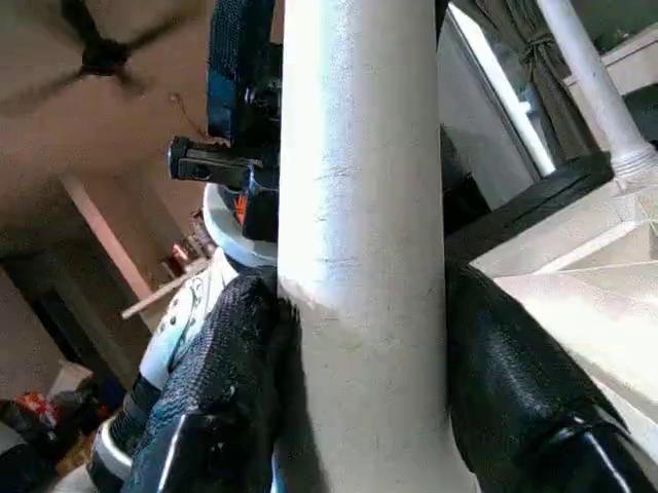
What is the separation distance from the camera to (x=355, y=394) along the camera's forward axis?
0.260 ft

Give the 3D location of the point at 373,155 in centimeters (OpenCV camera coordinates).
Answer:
(1.0, -2.1, 8.9)

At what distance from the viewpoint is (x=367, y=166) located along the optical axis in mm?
88

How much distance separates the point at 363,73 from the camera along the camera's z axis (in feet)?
0.305

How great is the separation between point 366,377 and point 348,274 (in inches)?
0.81

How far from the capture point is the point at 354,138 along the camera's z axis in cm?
9.0

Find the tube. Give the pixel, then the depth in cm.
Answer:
(360, 226), 8.6 cm

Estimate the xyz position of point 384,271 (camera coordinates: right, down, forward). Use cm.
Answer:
(1.1, 0.5, 8.4)

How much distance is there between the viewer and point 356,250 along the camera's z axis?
0.085 m

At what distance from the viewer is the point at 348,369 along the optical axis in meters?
0.080

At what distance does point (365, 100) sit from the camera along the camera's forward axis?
91mm

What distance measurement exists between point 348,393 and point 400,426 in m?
0.012

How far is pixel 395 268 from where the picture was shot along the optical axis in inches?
3.35
